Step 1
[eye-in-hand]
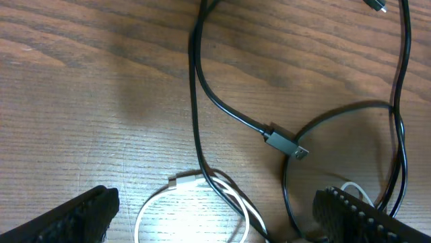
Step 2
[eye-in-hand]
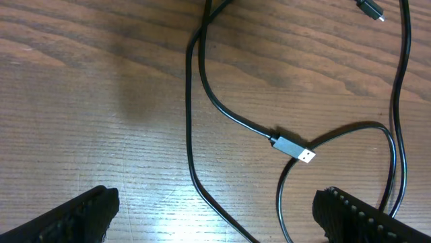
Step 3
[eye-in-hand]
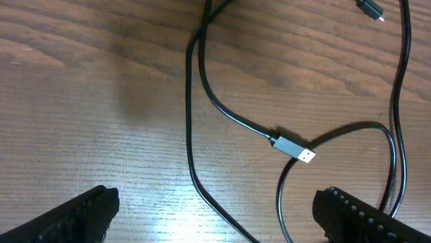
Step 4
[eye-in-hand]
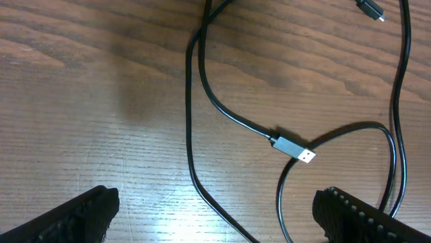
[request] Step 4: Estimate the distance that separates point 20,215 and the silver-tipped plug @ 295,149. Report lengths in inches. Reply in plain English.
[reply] The silver-tipped plug @ 295,149 lies at a distance from point 20,215 of about 9.1 inches.
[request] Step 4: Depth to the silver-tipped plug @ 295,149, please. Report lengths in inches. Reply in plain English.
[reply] The distance between the lens and the silver-tipped plug @ 295,149 is 7.8 inches.
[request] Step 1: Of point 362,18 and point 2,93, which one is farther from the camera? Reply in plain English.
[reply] Between point 362,18 and point 2,93, the one that lies farther from the camera is point 362,18.
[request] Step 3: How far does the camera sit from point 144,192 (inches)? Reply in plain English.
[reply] In camera coordinates, point 144,192 has a depth of 7.3 inches.
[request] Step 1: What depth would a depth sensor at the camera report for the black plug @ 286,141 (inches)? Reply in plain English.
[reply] The estimated depth of the black plug @ 286,141 from the camera is 7.6 inches.
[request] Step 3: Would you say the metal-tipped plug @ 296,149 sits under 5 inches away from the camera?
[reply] no
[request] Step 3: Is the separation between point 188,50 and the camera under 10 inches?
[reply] yes
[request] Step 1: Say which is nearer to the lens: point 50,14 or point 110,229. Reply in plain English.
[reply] Comparing how far point 50,14 and point 110,229 are from the camera, the nearer is point 50,14.
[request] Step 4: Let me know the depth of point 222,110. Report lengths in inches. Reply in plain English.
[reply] From where the picture was taken, point 222,110 is about 7.3 inches away.
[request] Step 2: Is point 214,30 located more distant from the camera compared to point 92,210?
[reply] yes
